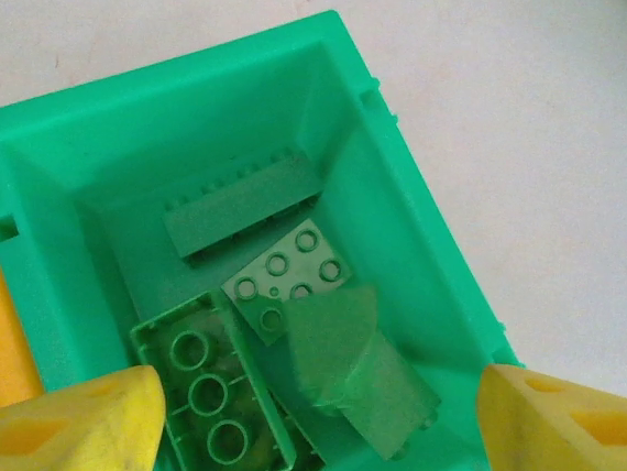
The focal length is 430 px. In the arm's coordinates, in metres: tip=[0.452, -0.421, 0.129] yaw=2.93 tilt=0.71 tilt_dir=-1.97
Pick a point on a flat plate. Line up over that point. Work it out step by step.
Flat plate: at (289, 277)
Where the gripper would land: (285, 364)
Offset right in the picture ≈ 0.001 m
Offset up in the picture ≈ 0.035 m
Picture right, in the arm's axes = (cos(yaw), sin(yaw)) = (cos(2.93), sin(2.93)) = (-0.978, 0.210)
Picture up, in the arm's axes = (-sin(yaw), cos(yaw)) = (-0.210, -0.978)
Move = offset right × picture right + offset up × picture up = 0.001 × (-0.978, 0.210) + 0.035 × (-0.210, -0.978) = (-0.008, -0.034) m
Target = tip + move = (0.452, -0.421) + (-0.008, -0.034) = (0.444, -0.455) m
Distance to move = √((-0.008)² + (-0.034)²) = 0.035 m
Lined up already (within 0.02 m)? 0.035 ≥ 0.02, so no
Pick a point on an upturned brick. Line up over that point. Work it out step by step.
Upturned brick: at (215, 404)
Where the gripper would land: (285, 364)
Offset right in the picture ≈ -0.026 m
Offset up in the picture ≈ -0.011 m
Picture right, in the arm's axes = (cos(yaw), sin(yaw)) = (cos(2.93), sin(2.93)) = (-0.978, 0.210)
Picture up, in the arm's axes = (-sin(yaw), cos(yaw)) = (-0.210, -0.978)
Move = offset right × picture right + offset up × picture up = -0.026 × (-0.978, 0.210) + (-0.011) × (-0.210, -0.978) = (0.028, 0.005) m
Target = tip + move = (0.452, -0.421) + (0.028, 0.005) = (0.480, -0.416) m
Distance to move = √(0.028² + 0.005²) = 0.028 m
Lined up already (within 0.02 m)? 0.028 ≥ 0.02, so no
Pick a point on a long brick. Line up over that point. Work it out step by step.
Long brick: at (240, 203)
Where the gripper would land: (285, 364)
Offset right in the picture ≈ -0.020 m
Offset up in the picture ≈ 0.063 m
Picture right, in the arm's axes = (cos(yaw), sin(yaw)) = (cos(2.93), sin(2.93)) = (-0.978, 0.210)
Picture up, in the arm's axes = (-sin(yaw), cos(yaw)) = (-0.210, -0.978)
Move = offset right × picture right + offset up × picture up = -0.020 × (-0.978, 0.210) + 0.063 × (-0.210, -0.978) = (0.006, -0.066) m
Target = tip + move = (0.452, -0.421) + (0.006, -0.066) = (0.458, -0.487) m
Distance to move = √(0.006² + (-0.066)²) = 0.066 m
Lined up already (within 0.02 m)? 0.066 ≥ 0.02, so no
